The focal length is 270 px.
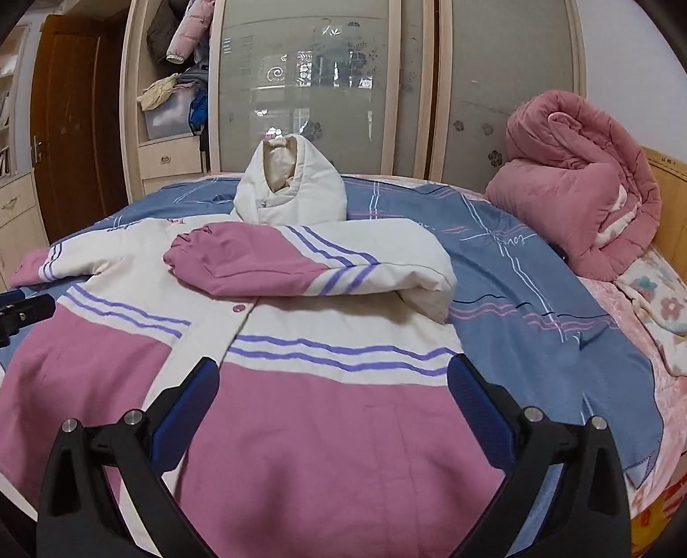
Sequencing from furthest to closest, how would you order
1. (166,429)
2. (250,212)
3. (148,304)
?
1. (250,212)
2. (148,304)
3. (166,429)

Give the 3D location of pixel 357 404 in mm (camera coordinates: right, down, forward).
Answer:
(11, 95, 193)

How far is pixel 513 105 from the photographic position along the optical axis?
880 millimetres

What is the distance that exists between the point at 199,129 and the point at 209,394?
136.4 centimetres

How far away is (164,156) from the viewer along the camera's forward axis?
3.615 ft

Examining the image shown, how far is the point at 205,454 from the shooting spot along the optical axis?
149 millimetres

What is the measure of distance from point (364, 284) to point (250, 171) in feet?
1.410

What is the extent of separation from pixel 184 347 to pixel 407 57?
124.5 centimetres

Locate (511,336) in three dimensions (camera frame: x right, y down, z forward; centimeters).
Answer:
(20.6, 7.0, 28.6)

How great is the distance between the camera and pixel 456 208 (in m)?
0.762

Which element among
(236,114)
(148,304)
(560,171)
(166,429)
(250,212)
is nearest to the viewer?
(166,429)

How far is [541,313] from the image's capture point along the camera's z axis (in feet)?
1.094

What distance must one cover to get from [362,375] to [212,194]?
0.716 metres

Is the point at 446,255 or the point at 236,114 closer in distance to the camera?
the point at 446,255

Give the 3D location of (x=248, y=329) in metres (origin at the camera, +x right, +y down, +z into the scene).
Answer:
(-0.095, 0.050, 0.262)

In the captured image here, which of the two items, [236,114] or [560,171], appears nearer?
[560,171]

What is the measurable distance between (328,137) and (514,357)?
1.067 metres

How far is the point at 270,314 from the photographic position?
11.22 inches

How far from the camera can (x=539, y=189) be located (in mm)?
592

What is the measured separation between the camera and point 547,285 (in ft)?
1.337

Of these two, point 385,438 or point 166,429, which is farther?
point 385,438

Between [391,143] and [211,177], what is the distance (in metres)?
0.759

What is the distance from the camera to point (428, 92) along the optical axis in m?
0.926
